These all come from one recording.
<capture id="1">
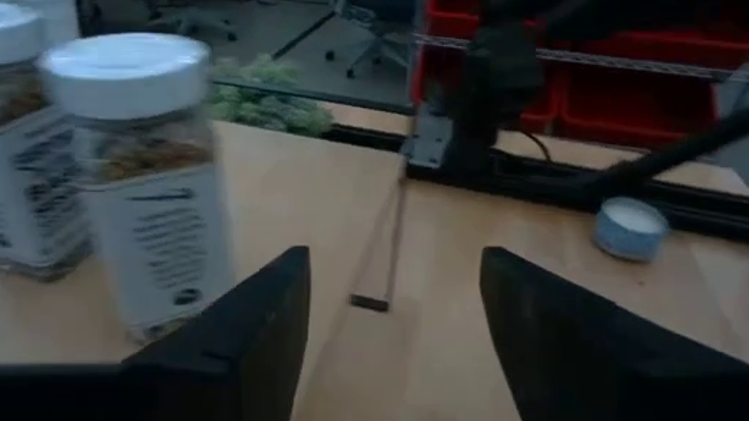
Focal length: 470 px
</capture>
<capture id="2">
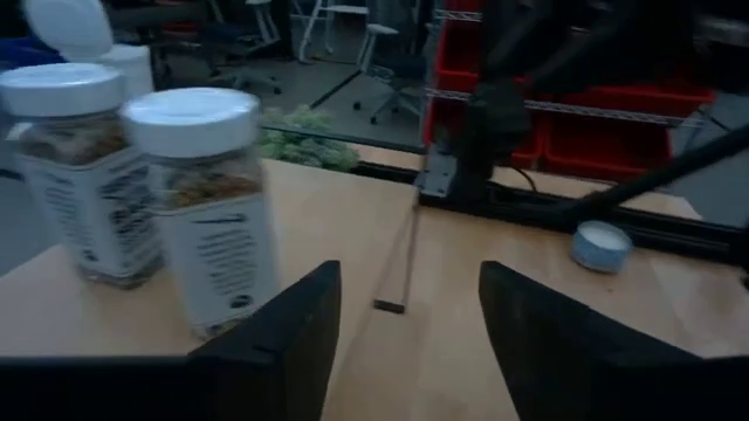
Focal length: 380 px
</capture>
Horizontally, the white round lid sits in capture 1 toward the left.
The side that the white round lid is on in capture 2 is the left.
